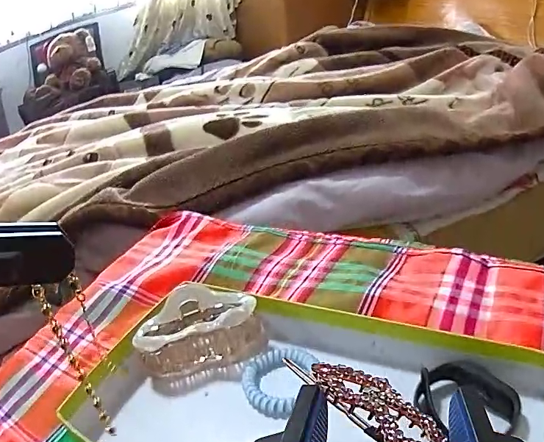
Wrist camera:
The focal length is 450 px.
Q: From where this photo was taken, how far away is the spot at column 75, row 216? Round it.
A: roughly 22in
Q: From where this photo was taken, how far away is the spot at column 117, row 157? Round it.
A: roughly 37in
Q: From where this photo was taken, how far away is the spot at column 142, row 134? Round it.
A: roughly 38in
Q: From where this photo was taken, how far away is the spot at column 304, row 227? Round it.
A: roughly 24in
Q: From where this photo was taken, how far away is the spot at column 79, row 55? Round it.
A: roughly 84in
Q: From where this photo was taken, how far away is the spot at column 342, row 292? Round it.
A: roughly 13in
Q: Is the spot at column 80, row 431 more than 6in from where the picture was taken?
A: yes
